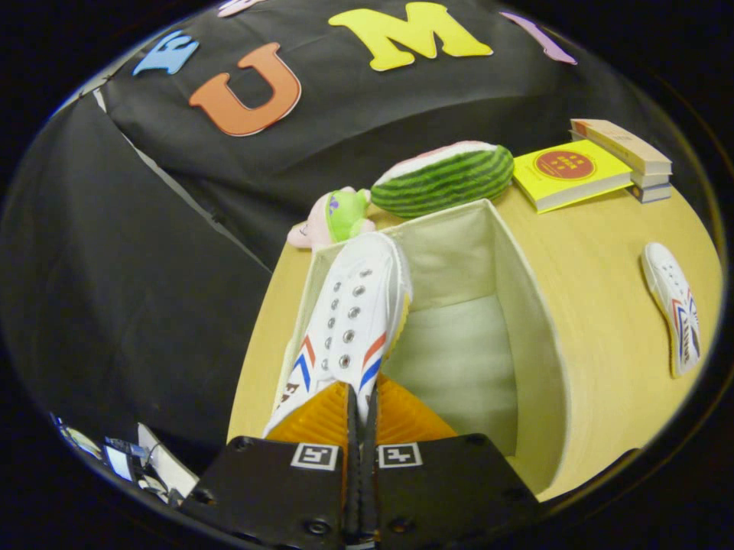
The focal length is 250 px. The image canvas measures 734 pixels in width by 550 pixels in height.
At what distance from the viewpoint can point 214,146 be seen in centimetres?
54.0

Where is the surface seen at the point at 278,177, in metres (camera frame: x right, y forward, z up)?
(-0.262, 0.650, 0.336)

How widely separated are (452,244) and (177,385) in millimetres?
927

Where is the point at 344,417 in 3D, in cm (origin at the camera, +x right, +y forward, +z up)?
(-0.9, 8.9, -7.1)

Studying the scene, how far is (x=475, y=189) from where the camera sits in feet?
1.22

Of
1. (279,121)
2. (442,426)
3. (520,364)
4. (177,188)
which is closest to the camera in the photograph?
(442,426)

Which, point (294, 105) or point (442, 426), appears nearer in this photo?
point (442, 426)

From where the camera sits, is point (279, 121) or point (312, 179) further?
point (312, 179)

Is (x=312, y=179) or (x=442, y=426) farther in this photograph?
(x=312, y=179)

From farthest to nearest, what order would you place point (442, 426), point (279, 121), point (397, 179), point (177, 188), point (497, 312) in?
1. point (177, 188)
2. point (279, 121)
3. point (397, 179)
4. point (497, 312)
5. point (442, 426)

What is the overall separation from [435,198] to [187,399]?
100.9 centimetres

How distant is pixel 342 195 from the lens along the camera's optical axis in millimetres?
454

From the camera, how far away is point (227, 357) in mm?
760

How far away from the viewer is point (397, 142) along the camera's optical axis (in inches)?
21.60

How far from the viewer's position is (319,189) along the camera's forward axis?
681 mm

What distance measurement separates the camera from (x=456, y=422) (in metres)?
0.23

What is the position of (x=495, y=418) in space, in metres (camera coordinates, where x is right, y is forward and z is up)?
(0.152, 0.209, -0.191)

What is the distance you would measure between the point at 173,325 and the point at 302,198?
64.9 cm

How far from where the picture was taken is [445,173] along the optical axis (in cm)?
36.0

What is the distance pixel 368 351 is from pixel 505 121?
706 millimetres

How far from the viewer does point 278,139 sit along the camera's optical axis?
0.55m

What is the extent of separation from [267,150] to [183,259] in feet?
1.63

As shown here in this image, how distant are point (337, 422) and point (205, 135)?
849 mm
